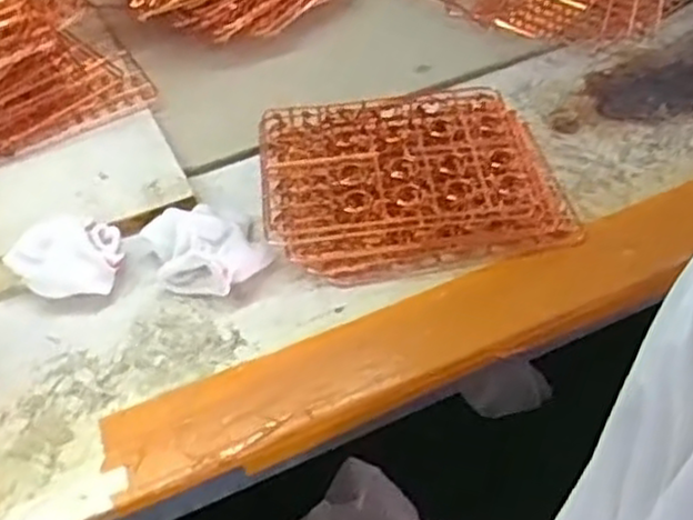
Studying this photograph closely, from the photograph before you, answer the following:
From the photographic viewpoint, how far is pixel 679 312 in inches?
12.26

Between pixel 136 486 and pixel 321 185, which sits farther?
pixel 321 185

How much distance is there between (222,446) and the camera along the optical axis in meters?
0.59

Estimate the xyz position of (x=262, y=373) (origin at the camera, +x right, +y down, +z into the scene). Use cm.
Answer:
(-6.4, 8.6, 62.2)

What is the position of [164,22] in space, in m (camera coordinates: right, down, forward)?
(-0.187, -0.244, 0.844)

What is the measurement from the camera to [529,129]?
0.78 metres

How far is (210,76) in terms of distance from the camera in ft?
2.78

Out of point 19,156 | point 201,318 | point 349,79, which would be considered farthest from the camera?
point 349,79

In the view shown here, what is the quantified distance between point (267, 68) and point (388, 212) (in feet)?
0.90

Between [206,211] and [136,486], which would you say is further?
[206,211]

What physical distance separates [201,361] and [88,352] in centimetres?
9.3

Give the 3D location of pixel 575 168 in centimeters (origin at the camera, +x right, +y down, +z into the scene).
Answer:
(20.7, -8.3, 74.4)

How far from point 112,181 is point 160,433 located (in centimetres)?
25.3

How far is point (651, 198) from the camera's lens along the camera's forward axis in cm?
70.8

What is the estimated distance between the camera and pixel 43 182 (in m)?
0.74

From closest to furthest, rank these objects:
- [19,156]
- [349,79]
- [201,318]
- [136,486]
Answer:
[136,486]
[201,318]
[19,156]
[349,79]

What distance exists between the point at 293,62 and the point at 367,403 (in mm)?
413

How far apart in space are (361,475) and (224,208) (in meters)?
0.55

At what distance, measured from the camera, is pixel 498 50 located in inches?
33.29

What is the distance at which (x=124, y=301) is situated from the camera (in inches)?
26.66

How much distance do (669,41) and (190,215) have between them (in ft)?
1.72

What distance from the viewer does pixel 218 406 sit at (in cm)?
60.7

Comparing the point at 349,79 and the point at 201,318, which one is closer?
the point at 201,318
